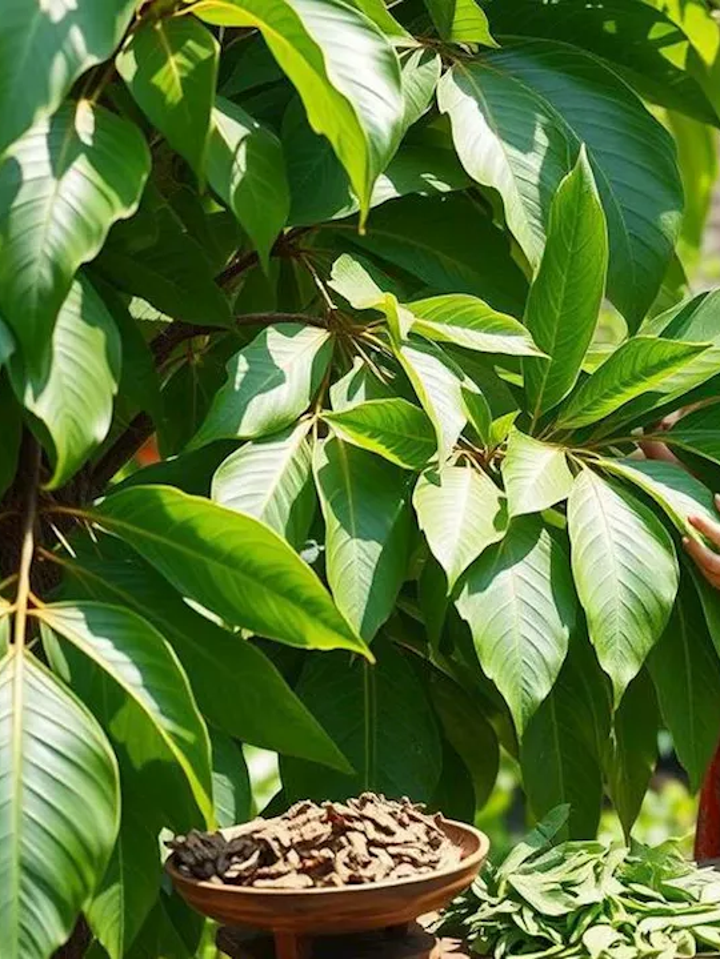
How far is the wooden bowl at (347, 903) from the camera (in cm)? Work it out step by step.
Opposite edges: (178, 893), (490, 845)
Physical size ≈ 21.1 cm
Apparent size = √((490 - 178)² + (893 - 845)²) = 316 px
Focal length ≈ 2120 px
Distance = focal length · physical size / apparent size = 2120 · 21.1 / 316 = 141.6 cm
